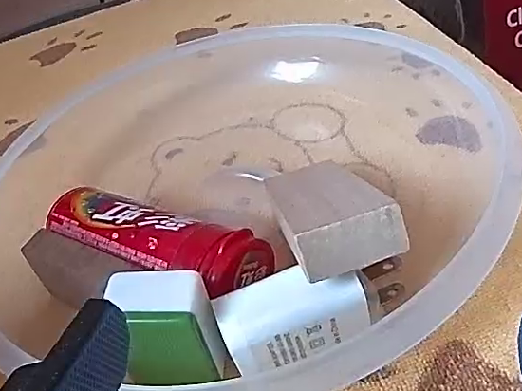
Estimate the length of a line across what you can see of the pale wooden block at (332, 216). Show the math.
Physical size ≈ 3.1 cm
Opposite edges: (283, 235), (388, 196)
Size in the image = √((388 − 283)² + (235 − 196)²) = 112 px
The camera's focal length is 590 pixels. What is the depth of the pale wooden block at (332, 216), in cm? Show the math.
Distance = focal length × physical size ÷ size in the image = 590 × 3.1 ÷ 112 = 16.3 cm
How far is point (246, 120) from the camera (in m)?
0.306
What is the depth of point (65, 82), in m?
0.389
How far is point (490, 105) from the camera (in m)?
0.226
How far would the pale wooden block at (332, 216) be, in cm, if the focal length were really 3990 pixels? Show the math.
Distance = focal length × physical size ÷ size in the image = 3990 × 3.1 ÷ 112 = 110.4 cm
